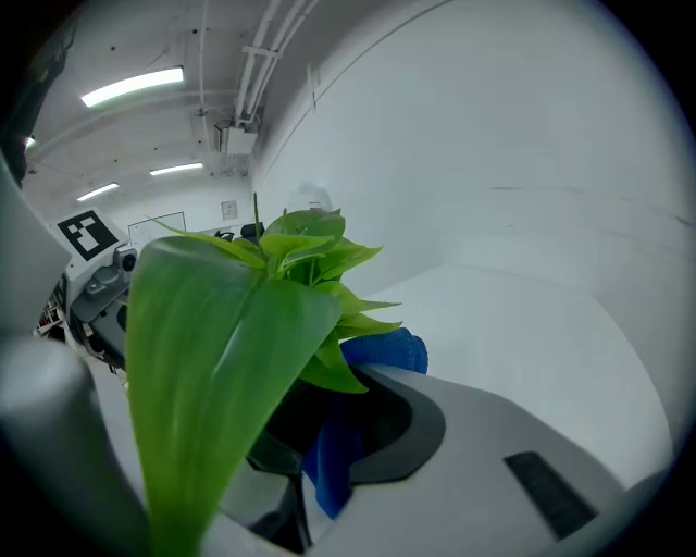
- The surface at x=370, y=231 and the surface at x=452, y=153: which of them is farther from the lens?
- Farther: the surface at x=370, y=231
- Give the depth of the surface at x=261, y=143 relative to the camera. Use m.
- Estimated at 2.68 metres.
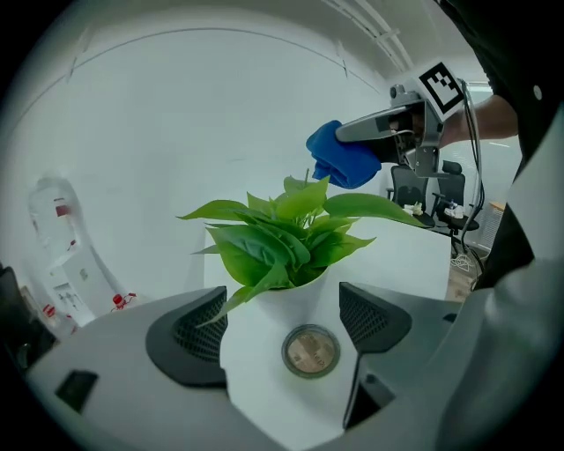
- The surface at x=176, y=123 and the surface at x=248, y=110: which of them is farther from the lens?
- Farther: the surface at x=248, y=110
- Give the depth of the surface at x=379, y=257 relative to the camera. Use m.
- Estimated at 0.36 metres.
